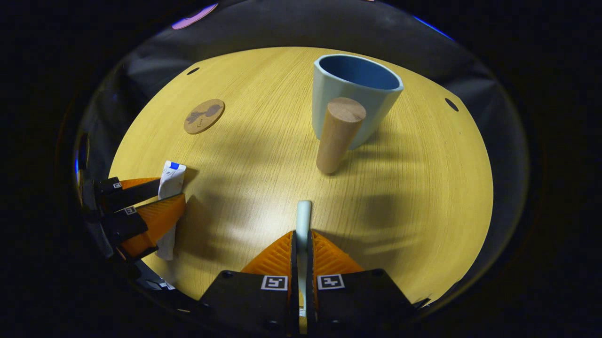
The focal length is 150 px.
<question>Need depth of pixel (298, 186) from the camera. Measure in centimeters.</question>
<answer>Roughly 16.2 cm from the viewpoint.</answer>
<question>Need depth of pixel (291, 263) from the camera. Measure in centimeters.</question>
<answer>Roughly 8.5 cm from the viewpoint.</answer>
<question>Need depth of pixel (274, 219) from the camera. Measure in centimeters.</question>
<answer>Roughly 15.0 cm from the viewpoint.</answer>
